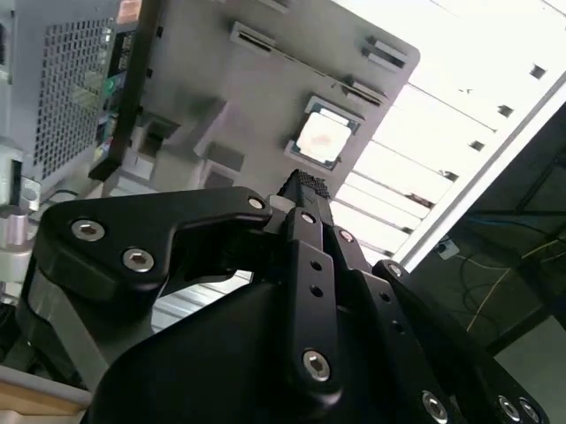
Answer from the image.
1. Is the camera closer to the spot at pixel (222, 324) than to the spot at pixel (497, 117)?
Yes
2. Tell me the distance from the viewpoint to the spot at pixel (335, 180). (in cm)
The camera sees the spot at pixel (335, 180) at a depth of 37.0 cm.
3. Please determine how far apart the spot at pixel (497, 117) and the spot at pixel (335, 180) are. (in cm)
In the real scene, the spot at pixel (497, 117) and the spot at pixel (335, 180) are separated by 16.6 cm, point to point.
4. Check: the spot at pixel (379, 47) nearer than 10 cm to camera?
No
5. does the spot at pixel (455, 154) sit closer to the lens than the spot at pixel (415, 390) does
No
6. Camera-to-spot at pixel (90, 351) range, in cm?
The spot at pixel (90, 351) lies at roughly 6.4 cm from the camera.
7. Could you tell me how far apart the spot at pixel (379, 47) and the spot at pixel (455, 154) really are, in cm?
Going straight from the spot at pixel (379, 47) to the spot at pixel (455, 154) covers 14.5 cm.
